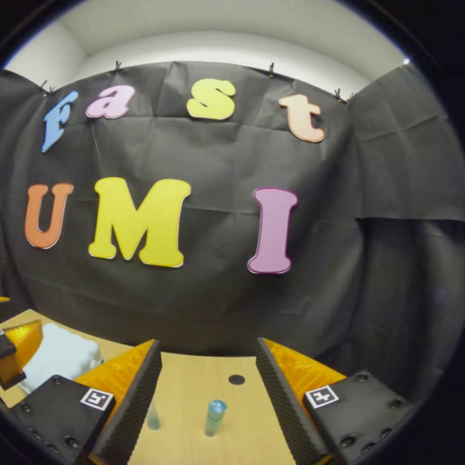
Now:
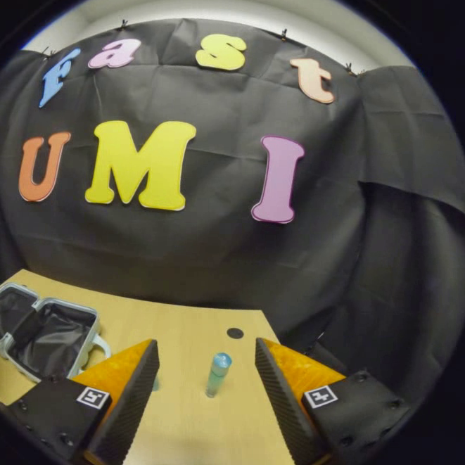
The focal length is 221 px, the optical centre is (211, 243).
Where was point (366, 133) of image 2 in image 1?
[361, 168]
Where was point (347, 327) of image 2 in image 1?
[354, 367]
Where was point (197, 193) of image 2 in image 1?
[195, 249]
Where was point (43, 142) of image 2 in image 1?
[48, 190]
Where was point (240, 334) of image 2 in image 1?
[242, 380]
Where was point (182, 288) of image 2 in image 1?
[185, 339]
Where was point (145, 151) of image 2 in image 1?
[144, 210]
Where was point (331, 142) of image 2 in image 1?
[325, 182]
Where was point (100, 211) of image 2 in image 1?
[103, 265]
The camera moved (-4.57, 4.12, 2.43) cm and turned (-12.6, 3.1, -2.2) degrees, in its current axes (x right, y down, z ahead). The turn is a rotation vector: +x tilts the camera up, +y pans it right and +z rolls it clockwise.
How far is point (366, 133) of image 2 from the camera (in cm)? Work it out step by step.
In image 1: (361, 168)
Lens distortion: too large to triangulate
Estimated depth ≈ 67.9 cm
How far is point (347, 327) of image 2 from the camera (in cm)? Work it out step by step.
In image 1: (354, 367)
Lens distortion: too large to triangulate
Estimated depth ≈ 77.5 cm
